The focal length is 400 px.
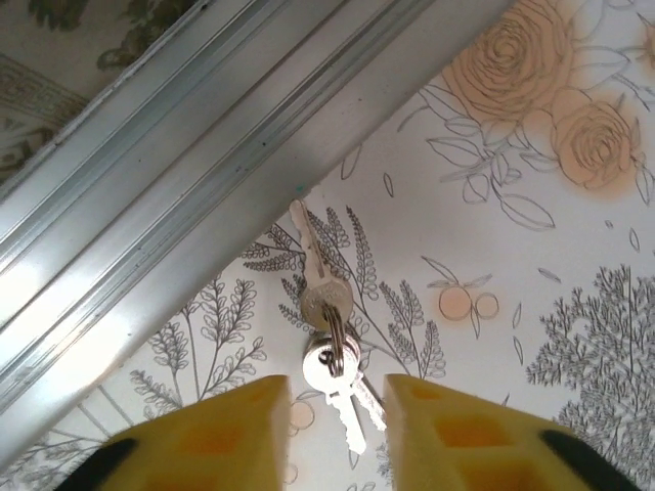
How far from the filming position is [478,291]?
0.127 m

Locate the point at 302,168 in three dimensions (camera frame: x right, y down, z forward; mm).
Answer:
(-8, -23, 118)

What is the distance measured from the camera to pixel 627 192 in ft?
0.426

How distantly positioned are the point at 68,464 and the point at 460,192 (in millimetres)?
143

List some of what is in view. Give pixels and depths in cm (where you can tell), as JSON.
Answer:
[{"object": "aluminium rail", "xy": [154, 204], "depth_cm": 12.3}, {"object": "ring", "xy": [334, 329]}, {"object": "floral table", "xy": [532, 266], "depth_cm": 12.9}]

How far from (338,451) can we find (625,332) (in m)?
0.106

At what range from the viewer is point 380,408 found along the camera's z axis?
0.127 m

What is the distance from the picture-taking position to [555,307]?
0.131 metres

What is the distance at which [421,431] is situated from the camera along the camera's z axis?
2.55 inches

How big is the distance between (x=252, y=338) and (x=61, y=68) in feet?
0.345

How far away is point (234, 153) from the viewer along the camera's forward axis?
0.118 m

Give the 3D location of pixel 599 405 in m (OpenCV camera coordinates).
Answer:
(0.094, 0.056, 0.138)

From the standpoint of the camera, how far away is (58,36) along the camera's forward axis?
0.376ft

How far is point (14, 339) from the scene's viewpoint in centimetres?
12.5

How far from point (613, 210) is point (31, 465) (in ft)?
0.646
